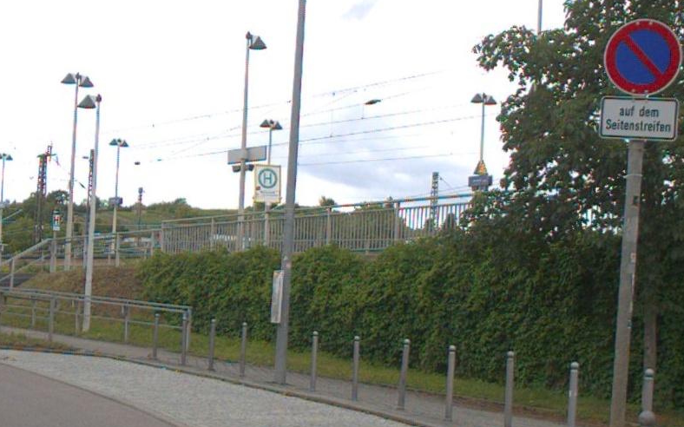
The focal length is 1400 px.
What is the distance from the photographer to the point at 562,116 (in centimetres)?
2412

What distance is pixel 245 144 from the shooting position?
126 ft

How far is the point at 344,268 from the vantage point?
3358 cm

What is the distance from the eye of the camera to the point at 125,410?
1703cm

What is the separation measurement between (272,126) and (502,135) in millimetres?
38923

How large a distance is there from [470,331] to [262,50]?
1215 cm

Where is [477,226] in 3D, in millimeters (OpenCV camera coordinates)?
(2484, 251, 26438)

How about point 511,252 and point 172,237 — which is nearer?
point 511,252

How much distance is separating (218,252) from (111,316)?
132 inches

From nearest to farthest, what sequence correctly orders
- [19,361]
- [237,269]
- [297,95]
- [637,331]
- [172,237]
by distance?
[297,95] → [19,361] → [637,331] → [237,269] → [172,237]

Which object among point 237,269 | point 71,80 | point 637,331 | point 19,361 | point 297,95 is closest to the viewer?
point 297,95

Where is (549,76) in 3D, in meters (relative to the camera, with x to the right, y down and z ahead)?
(3.89, -2.46, 27.48)

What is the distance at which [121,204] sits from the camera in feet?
245

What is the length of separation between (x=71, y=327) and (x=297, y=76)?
51.6 feet

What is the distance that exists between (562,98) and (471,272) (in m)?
6.34

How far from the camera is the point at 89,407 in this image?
17.3 metres

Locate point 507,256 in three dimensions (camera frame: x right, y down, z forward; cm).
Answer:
(301, 77, 2644)

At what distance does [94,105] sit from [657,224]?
17063mm

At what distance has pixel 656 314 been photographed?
81.6 feet

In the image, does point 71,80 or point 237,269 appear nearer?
point 237,269

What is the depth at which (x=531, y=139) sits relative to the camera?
26.8 m

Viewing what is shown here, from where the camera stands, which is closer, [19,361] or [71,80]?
[19,361]

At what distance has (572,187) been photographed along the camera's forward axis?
27.4 metres
